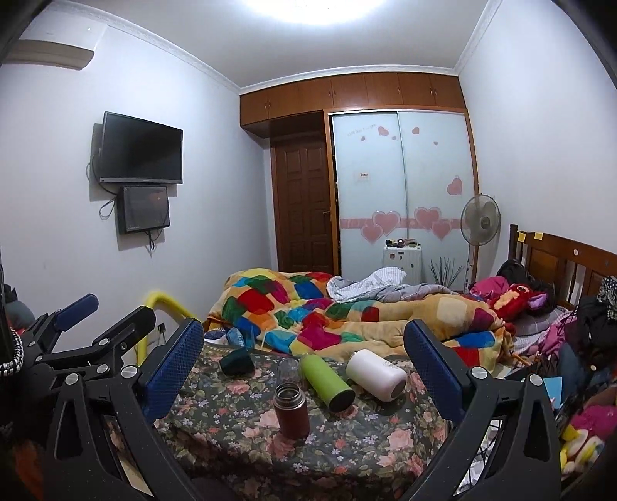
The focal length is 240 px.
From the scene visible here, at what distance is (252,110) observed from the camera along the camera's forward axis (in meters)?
2.45

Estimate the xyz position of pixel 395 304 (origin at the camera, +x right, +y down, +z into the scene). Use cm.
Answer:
(40.7, 21.3, 96.2)

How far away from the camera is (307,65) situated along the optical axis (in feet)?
6.47

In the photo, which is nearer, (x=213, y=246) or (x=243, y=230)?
(x=213, y=246)

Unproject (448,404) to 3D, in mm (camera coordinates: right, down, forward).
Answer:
(63, 63, 72)

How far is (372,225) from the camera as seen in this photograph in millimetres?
2353

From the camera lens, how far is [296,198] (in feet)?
10.38

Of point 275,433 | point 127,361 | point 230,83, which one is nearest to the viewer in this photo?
point 275,433

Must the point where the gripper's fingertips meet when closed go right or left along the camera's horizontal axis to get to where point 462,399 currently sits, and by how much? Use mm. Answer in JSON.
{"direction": "right", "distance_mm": 62}

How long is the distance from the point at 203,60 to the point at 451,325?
2767 mm

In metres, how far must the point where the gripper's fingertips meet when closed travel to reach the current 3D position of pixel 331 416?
0.44

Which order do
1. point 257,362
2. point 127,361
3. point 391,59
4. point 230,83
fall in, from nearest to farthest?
point 257,362 → point 127,361 → point 391,59 → point 230,83

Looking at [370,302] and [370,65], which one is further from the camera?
[370,65]

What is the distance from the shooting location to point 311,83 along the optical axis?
218.1 cm

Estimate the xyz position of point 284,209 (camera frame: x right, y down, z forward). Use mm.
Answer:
(-223, -626, 3246)

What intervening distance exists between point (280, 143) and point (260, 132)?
0.35m

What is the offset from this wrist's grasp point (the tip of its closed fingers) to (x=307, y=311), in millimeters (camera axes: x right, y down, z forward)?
(31, 242, 1014)

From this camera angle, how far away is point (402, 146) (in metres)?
2.09

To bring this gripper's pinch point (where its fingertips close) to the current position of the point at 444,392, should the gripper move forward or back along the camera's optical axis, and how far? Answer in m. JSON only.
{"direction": "back", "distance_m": 0.053}

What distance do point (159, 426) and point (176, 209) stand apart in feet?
5.29

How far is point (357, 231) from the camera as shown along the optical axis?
2.42 meters

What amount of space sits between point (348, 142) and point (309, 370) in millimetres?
2305

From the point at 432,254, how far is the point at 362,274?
77.3 centimetres

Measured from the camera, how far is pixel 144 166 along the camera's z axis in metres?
1.25

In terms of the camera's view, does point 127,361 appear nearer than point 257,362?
No

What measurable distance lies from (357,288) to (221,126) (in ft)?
6.92

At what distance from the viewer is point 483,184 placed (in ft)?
5.82
